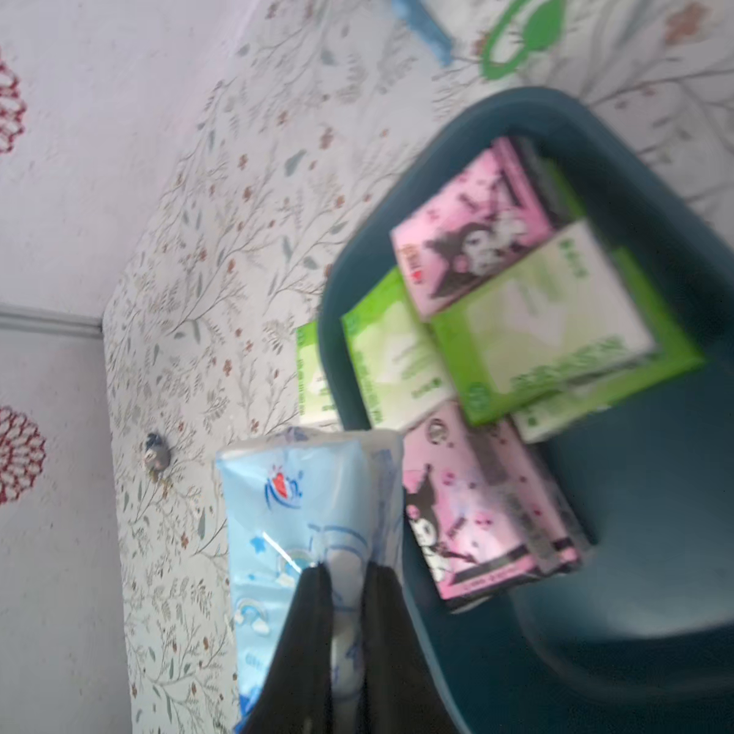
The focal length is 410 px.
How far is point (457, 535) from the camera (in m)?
0.174
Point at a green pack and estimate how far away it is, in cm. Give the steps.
Pixel: (403, 378)
Endpoints: (364, 298), (419, 420)
Apparent size = √((419 − 364)² + (420 − 298)²) = 134 px
Actual size ≈ 7.1 cm
Depth = focal length × actual size ÷ apparent size = 410 × 7.1 ÷ 134 = 21.7 cm
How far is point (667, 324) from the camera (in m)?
0.155
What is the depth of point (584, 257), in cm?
15.0
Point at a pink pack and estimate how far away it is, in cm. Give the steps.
Pixel: (476, 227)
Endpoints: (400, 269), (530, 184)
Apparent size = √((530 − 400)² + (269 − 184)²) = 155 px
Actual size ≈ 6.8 cm
Depth = focal length × actual size ÷ apparent size = 410 × 6.8 ÷ 155 = 18.0 cm
